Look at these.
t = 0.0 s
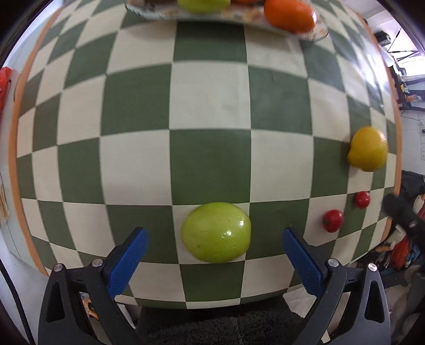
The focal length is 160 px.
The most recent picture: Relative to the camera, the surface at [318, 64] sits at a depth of 5.3 inches.
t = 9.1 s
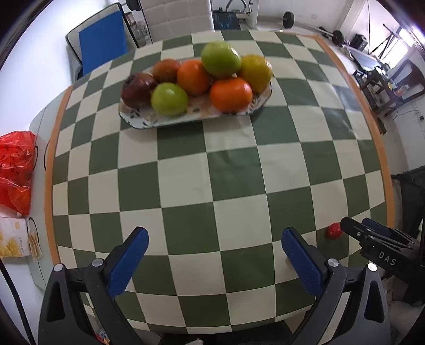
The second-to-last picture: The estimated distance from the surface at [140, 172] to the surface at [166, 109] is 2.4 inches.
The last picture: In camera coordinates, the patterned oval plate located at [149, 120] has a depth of 9.3 inches.
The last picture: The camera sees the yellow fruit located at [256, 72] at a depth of 7.7 inches.
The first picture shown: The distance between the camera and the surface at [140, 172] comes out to 5.5 inches.
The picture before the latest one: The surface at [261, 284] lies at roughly 6.8 inches from the camera.
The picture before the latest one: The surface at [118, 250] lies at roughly 2.8 inches from the camera.
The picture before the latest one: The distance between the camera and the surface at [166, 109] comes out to 5.2 inches.
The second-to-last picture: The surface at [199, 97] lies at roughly 5.2 inches from the camera.
